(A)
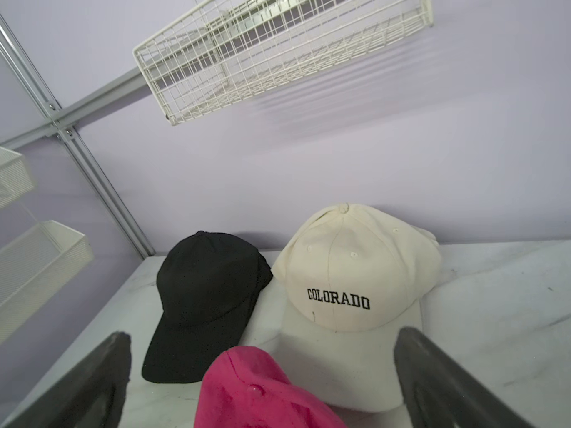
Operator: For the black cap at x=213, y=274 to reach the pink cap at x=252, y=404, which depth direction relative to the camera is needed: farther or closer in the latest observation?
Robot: closer
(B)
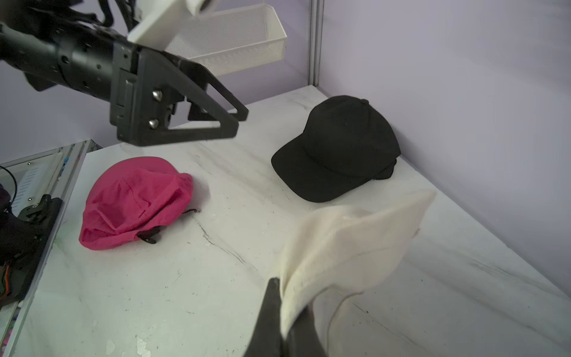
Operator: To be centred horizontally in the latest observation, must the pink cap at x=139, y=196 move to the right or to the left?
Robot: right
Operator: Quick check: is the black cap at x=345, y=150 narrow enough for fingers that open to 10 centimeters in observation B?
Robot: nope
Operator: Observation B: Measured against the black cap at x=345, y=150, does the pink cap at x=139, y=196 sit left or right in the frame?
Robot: left
